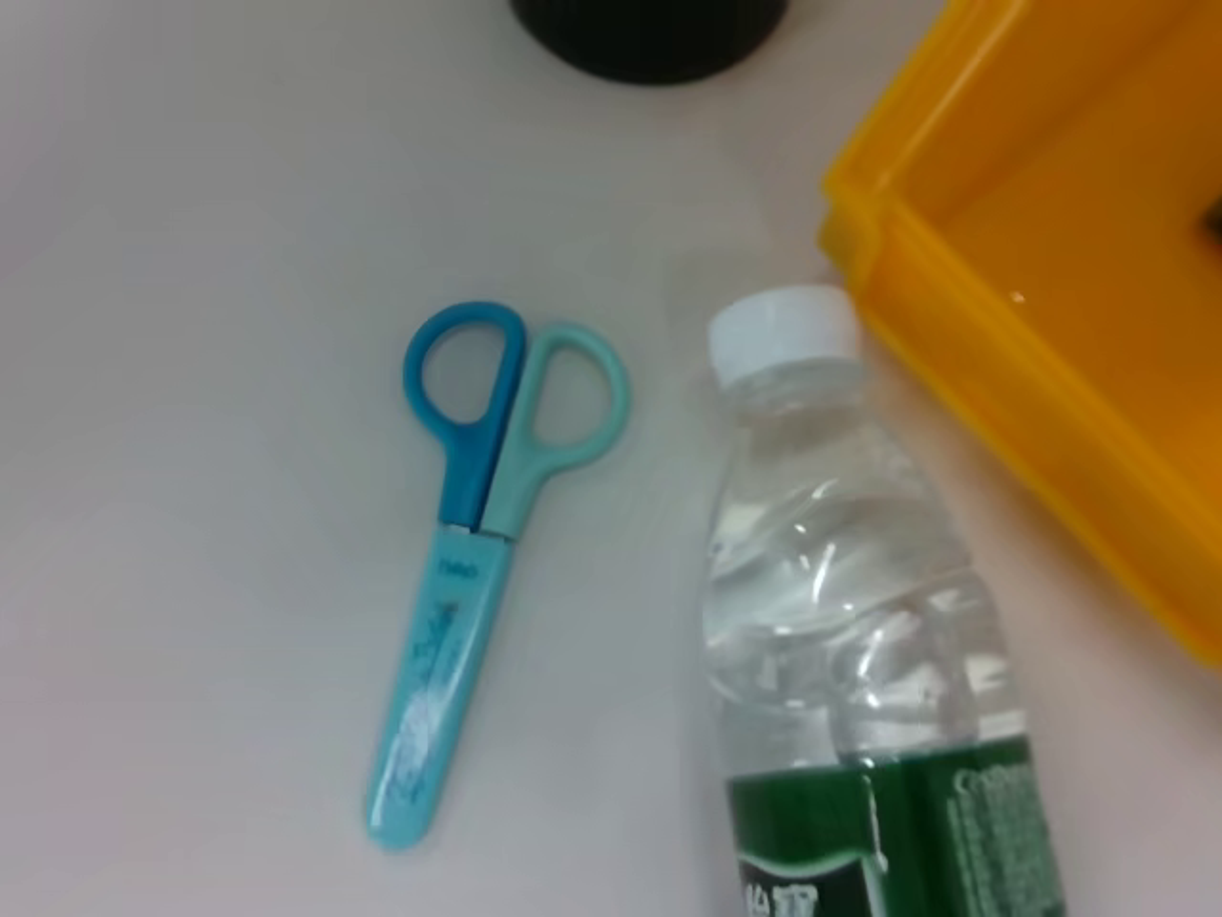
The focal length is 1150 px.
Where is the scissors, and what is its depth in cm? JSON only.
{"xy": [499, 467], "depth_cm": 26.5}
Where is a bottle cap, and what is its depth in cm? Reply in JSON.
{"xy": [770, 329], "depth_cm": 23.4}
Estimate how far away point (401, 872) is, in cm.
24.8
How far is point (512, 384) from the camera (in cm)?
27.1
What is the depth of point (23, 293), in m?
0.277
